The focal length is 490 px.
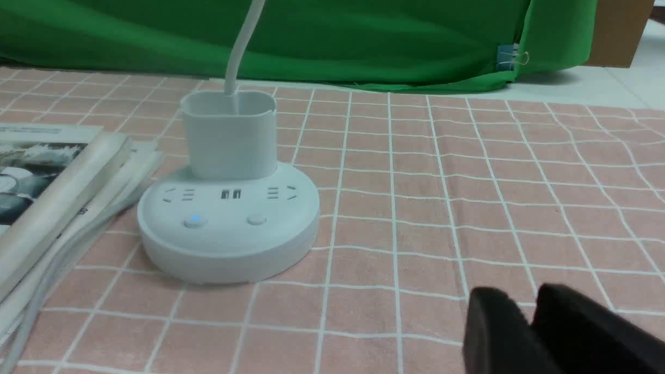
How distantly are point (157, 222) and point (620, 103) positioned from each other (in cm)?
59.0

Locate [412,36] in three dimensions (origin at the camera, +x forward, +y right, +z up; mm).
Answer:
(624, 101, 190)

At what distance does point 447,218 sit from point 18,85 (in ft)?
1.774

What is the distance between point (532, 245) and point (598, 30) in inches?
18.39

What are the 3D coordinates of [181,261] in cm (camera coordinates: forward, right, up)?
(32.5, -10.0, -4.9)

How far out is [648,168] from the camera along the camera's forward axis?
1.644 feet

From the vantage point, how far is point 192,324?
306 millimetres

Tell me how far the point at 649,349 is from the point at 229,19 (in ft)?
2.064

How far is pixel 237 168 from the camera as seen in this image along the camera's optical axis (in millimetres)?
388

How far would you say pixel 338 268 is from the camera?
0.354 metres

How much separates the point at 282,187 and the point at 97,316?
156 mm

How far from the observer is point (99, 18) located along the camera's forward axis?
2.095 ft

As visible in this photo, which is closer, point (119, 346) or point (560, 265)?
point (119, 346)

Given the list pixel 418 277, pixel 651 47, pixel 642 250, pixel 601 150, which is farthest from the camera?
pixel 651 47

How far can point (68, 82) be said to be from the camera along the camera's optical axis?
2.043ft

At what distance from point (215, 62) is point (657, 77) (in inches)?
25.45

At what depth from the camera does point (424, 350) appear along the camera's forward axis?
299 mm

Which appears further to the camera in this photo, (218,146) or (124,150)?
(124,150)

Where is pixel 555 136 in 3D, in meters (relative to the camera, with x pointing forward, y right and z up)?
(0.548, 0.247, 0.056)

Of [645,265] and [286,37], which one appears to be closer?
[645,265]

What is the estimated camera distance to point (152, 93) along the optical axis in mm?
607

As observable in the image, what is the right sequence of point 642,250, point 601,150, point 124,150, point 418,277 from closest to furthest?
1. point 418,277
2. point 642,250
3. point 124,150
4. point 601,150

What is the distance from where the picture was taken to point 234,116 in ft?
1.199
